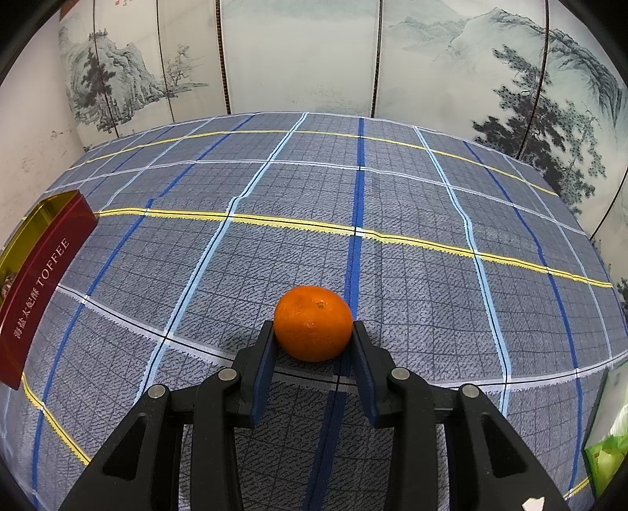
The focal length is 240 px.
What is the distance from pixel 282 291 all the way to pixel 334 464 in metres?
0.102

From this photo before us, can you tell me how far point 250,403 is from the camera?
66 millimetres

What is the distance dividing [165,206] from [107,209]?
11.1 cm

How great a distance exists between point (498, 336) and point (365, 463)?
4.49 inches

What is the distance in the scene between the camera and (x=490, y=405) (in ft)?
0.173

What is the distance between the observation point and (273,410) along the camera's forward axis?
0.101m

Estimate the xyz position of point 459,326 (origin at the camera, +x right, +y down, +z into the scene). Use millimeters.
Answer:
(92, 37, 127)

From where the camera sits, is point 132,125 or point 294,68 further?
point 132,125

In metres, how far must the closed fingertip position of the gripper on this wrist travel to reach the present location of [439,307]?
0.080

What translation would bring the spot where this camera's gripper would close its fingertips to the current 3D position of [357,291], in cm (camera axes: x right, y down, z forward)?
(2.7, -2.2, 1.5)

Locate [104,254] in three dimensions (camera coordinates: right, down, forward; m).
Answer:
(-0.199, -0.012, 0.167)

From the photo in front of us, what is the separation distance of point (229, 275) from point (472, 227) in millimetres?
210

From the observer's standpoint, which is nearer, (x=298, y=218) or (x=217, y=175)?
(x=298, y=218)

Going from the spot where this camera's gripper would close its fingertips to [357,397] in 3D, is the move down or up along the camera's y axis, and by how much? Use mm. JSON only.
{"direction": "down", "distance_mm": 27}

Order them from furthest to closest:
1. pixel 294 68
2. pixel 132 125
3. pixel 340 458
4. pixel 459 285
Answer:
pixel 132 125 > pixel 294 68 > pixel 459 285 > pixel 340 458

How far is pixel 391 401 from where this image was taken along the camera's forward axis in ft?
0.219

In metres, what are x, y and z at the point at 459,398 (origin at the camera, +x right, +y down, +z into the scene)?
(0.049, 0.044, 0.061)

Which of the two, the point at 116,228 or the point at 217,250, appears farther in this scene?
the point at 116,228

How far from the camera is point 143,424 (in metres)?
0.049

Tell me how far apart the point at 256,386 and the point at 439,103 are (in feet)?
2.591

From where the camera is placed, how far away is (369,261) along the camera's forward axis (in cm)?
15.9

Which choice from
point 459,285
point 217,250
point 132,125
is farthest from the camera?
point 132,125

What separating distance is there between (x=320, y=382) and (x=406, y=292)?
3.01 inches

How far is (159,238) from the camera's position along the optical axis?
0.178m

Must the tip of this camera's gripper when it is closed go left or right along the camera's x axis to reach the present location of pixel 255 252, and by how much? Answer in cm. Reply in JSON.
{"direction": "left", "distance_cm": 4.0}

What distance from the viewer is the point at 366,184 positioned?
0.728 ft

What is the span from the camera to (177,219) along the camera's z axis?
193 mm
